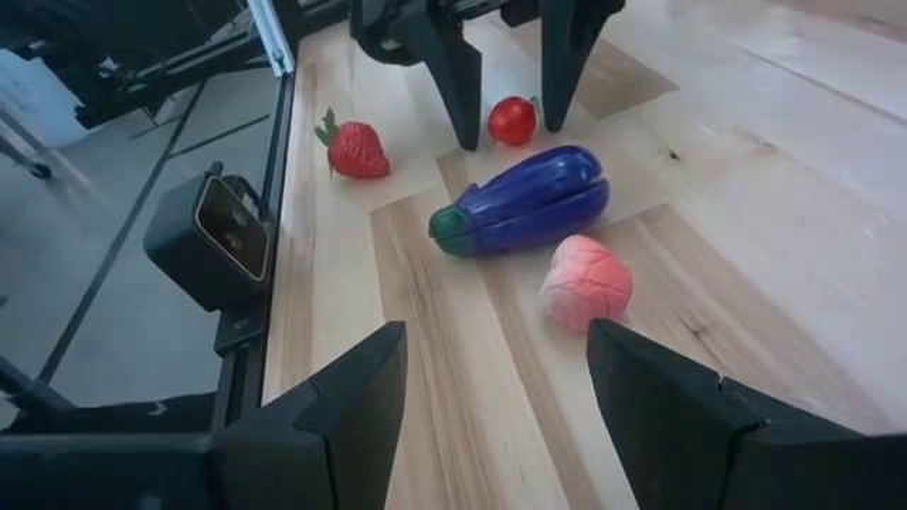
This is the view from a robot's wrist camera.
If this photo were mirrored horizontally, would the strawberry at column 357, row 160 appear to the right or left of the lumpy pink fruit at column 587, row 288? right
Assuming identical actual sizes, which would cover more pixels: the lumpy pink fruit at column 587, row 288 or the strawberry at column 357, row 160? the lumpy pink fruit
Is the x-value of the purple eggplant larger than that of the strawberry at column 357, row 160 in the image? yes
